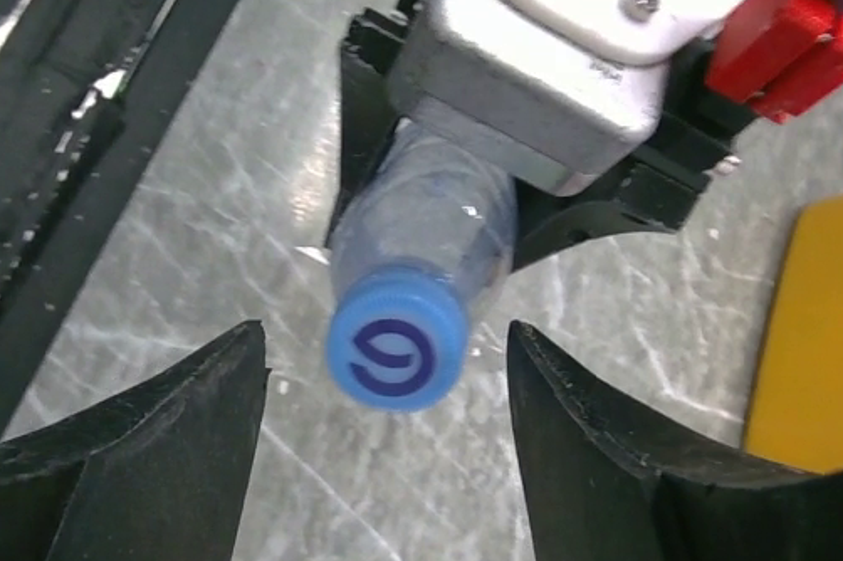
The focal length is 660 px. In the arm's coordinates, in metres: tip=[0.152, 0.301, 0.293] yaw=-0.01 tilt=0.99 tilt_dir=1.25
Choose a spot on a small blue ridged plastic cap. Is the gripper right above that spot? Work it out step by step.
Small blue ridged plastic cap: pixel (400, 326)
Spot straight below the gripper: (383, 338)
Error right in the picture ≈ -0.001 m
Error up in the picture ≈ 0.003 m
Picture right, in the arm's axes = (cos(yaw), sin(yaw)) = (cos(-0.01), sin(-0.01)) = (1.000, -0.010)
Picture up, in the arm's axes = (-sin(yaw), cos(yaw)) = (0.010, 1.000)
Move = error right × picture right + error up × picture up = -0.001 × (1.000, -0.010) + 0.003 × (0.010, 1.000) = (-0.001, 0.003) m
New position = tip + move = (0.152, 0.301) + (-0.001, 0.003) = (0.151, 0.304) m
Length of the move = √((-0.001)² + 0.003²) = 0.003 m
Lined up (within 0.02 m)? 0.003 < 0.02, so yes
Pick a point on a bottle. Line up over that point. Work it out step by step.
Bottle: pixel (422, 244)
Spot straight below the gripper: (383, 338)
Error right in the picture ≈ 0.012 m
Error up in the picture ≈ 0.022 m
Picture right, in the arm's axes = (cos(yaw), sin(yaw)) = (cos(-0.01), sin(-0.01)) = (1.000, -0.010)
Picture up, in the arm's axes = (-sin(yaw), cos(yaw)) = (0.010, 1.000)
Move = error right × picture right + error up × picture up = 0.012 × (1.000, -0.010) + 0.022 × (0.010, 1.000) = (0.012, 0.022) m
New position = tip + move = (0.152, 0.301) + (0.012, 0.022) = (0.164, 0.323) m
Length of the move = √(0.012² + 0.022²) = 0.025 m
Lined up to begin with (within 0.02 m)? 0.025 ≥ 0.02, so no
